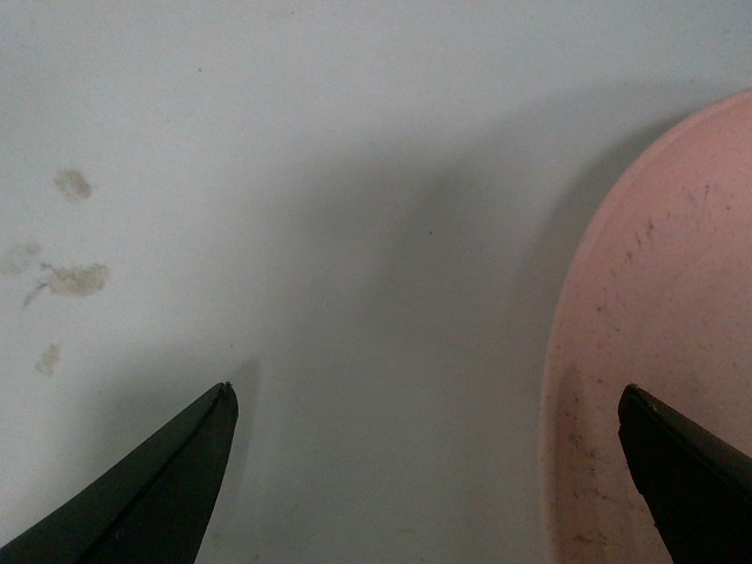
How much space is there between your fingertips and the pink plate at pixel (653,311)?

7.2 cm

